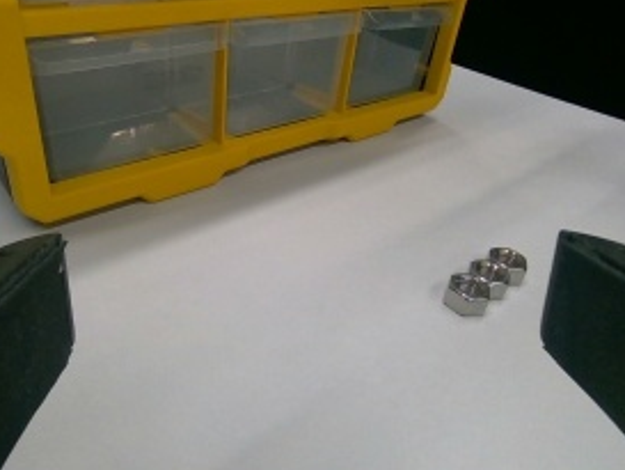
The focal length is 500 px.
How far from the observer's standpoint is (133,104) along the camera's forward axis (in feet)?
0.92

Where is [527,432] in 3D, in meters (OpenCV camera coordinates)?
(0.087, 0.080, 0.216)

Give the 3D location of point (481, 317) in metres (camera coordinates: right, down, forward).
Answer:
(0.087, 0.042, 0.270)

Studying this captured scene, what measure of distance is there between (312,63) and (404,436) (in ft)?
0.88

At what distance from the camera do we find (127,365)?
208mm

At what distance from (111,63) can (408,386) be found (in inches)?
8.48

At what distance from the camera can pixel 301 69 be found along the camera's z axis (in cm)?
36.5

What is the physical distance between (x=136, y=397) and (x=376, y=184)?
23.5cm

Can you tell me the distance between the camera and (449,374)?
0.23m

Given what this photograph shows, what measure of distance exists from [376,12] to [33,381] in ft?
1.22

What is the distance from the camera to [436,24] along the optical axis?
43.3 cm

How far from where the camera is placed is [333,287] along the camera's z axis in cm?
27.1

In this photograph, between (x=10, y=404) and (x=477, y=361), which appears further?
(x=477, y=361)

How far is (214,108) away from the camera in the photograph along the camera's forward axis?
322mm

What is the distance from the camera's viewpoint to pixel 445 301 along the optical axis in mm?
273

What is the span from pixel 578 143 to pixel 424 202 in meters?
0.21

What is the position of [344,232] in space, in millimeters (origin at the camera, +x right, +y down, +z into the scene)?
(19, -2, 316)

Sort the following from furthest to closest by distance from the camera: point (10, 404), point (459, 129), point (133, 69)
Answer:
point (459, 129), point (133, 69), point (10, 404)

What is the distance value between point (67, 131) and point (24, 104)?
0.04 m

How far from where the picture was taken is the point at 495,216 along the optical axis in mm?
357

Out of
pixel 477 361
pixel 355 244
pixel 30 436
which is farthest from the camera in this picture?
pixel 355 244

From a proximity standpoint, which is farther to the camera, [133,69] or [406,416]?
[133,69]

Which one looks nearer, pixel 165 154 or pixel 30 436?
pixel 30 436
